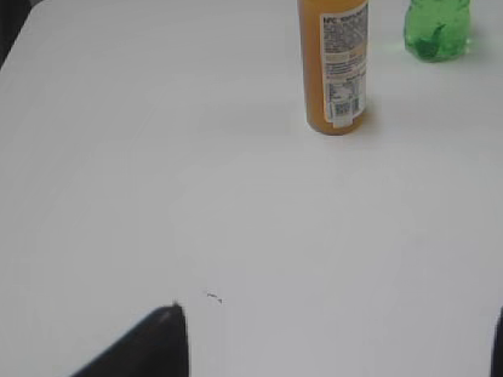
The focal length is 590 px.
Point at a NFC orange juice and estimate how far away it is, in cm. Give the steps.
Pixel: (333, 40)
Edges: (299, 27), (367, 27)
Size in the image = 367 - 299 = 68 px
Actual size ≈ 5.0 cm
Depth = focal length * actual size / size in the image = 590 * 5.0 / 68 = 43.4 cm
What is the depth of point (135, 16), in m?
0.63
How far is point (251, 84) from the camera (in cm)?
55.7
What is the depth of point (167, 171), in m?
0.48
